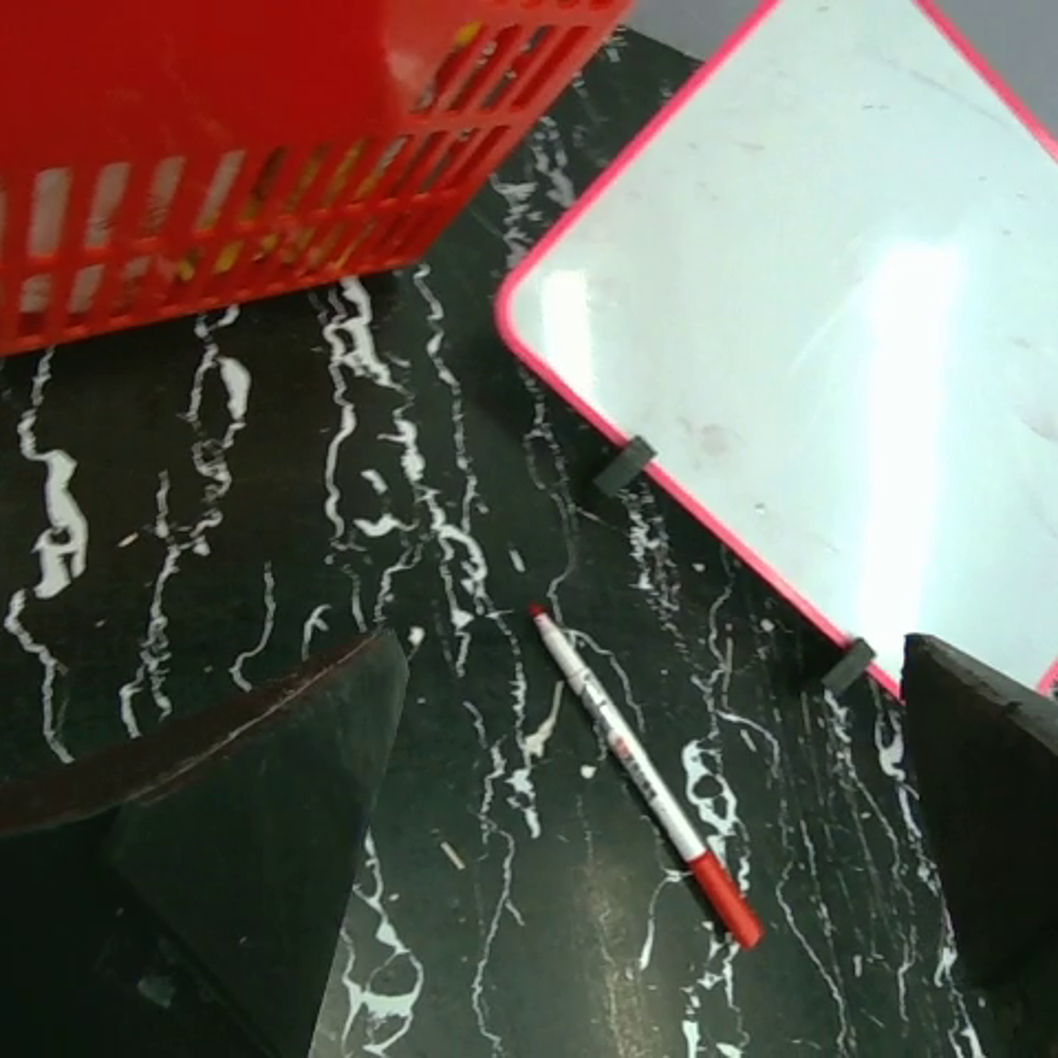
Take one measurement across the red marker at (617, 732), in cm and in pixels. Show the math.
Physical size ≈ 17.0 cm
Opposite edges: (536, 607), (755, 943)
Size in pixels = sqrt((755 - 536)^2 + (943 - 607)^2) = 401 px
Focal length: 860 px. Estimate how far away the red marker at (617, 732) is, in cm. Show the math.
Depth = focal length * physical size / size in pixels = 860 * 17.0 / 401 = 36.5 cm
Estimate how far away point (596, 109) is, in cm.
54.5
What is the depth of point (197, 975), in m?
0.084
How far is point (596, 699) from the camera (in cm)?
36.6
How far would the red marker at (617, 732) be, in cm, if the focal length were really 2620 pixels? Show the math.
Depth = focal length * physical size / size in pixels = 2620 * 17.0 / 401 = 111.1 cm
